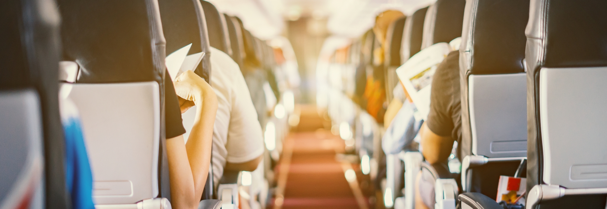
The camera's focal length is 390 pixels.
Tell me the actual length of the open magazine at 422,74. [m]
0.300
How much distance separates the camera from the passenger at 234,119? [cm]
149.0
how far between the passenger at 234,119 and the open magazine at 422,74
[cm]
81.8
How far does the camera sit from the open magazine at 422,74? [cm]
168.4
